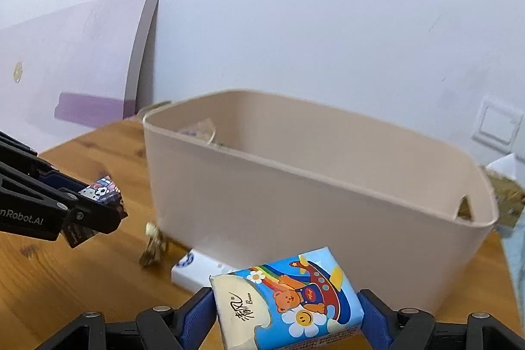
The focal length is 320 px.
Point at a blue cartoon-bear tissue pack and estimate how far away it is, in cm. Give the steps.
Position in the image: (295, 304)
Opposite edges: (219, 324), (353, 289)
Span in pixels = sqrt((353 - 219)^2 + (324 - 289)^2) = 138 px
True span ≈ 5.7 cm
Depth = focal length * true span / span in pixels = 320 * 5.7 / 138 = 13.2 cm
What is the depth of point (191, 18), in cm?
63.9
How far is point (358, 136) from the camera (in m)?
0.368
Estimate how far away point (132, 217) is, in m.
0.326
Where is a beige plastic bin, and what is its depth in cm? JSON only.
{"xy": [300, 176], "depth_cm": 19.1}
